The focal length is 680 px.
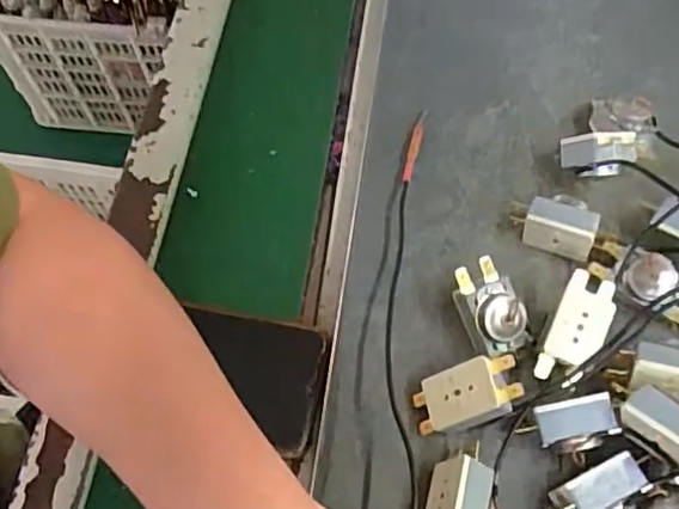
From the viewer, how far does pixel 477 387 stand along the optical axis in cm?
33.5

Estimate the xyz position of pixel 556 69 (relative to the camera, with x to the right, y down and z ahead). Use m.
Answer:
(0.149, -0.127, 0.467)

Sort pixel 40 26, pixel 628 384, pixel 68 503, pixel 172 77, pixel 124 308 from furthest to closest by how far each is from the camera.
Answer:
pixel 40 26 > pixel 172 77 > pixel 68 503 > pixel 628 384 > pixel 124 308

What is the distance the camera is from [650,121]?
16.34 inches

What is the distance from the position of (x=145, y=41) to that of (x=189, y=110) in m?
0.642

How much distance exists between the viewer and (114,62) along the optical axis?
1.120 meters

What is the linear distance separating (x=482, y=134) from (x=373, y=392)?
0.189 m

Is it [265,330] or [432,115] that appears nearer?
[265,330]

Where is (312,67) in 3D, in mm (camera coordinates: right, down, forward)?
(-20, -139, 505)

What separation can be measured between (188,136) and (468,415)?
277 millimetres

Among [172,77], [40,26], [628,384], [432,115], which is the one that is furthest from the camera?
[40,26]

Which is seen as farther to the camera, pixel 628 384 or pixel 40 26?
pixel 40 26

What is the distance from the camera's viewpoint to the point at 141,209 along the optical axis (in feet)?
1.478

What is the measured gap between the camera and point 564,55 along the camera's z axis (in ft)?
1.548

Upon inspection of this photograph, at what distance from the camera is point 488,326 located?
1.158ft

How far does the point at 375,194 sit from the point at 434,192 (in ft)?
0.121

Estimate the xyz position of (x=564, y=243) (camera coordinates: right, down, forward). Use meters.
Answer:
(0.129, -0.007, 0.389)

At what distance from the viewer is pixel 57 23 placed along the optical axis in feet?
3.449

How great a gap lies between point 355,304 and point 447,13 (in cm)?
23.2

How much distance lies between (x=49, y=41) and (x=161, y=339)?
96.5 cm

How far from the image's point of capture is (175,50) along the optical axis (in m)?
0.507

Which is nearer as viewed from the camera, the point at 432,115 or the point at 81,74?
the point at 432,115

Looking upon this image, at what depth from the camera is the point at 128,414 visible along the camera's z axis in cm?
28.7
